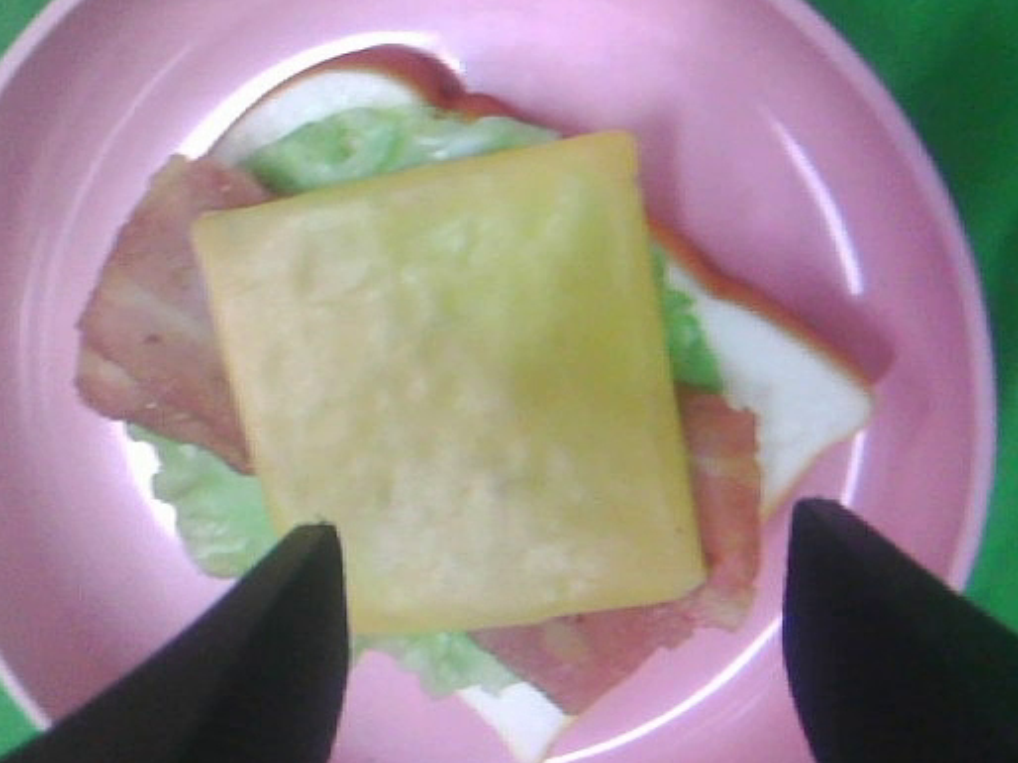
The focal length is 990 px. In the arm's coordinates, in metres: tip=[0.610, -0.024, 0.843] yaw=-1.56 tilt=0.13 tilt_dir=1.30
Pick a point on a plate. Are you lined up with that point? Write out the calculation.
Plate: pixel (579, 4)
Going straight down, the gripper lands at: (585, 383)
Error right in the image ≈ -0.004 m
Error up in the image ≈ 0.066 m
Image right, in the arm's axes = (cos(yaw), sin(yaw)) = (cos(-1.56), sin(-1.56)) = (0.011, -1.000)
Image up, in the arm's axes = (-sin(yaw), cos(yaw)) = (1.000, 0.011)
Move = error right × image right + error up × image up = -0.004 × (0.011, -1.000) + 0.066 × (1.000, 0.011) = (0.066, 0.005) m
Goal = tip + move = (0.610, -0.024) + (0.066, 0.005) = (0.676, -0.019) m
Length of the move = √(0.066² + 0.005²) = 0.066 m
Lined up (within 0.02 m)? 0.066 ≥ 0.02, so no
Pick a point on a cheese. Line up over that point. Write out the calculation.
Cheese: pixel (438, 331)
Going straight down, the gripper lands at: (585, 383)
Error right in the image ≈ -0.028 m
Error up in the image ≈ 0.007 m
Image right, in the arm's axes = (cos(yaw), sin(yaw)) = (cos(-1.56), sin(-1.56)) = (0.011, -1.000)
Image up, in the arm's axes = (-sin(yaw), cos(yaw)) = (1.000, 0.011)
Move = error right × image right + error up × image up = -0.028 × (0.011, -1.000) + 0.007 × (1.000, 0.011) = (0.007, 0.028) m
Goal = tip + move = (0.610, -0.024) + (0.007, 0.028) = (0.617, 0.004) m
Length of the move = √(0.007² + 0.028²) = 0.029 m
Lined up before moving (within 0.02 m)? 0.029 ≥ 0.02, so no
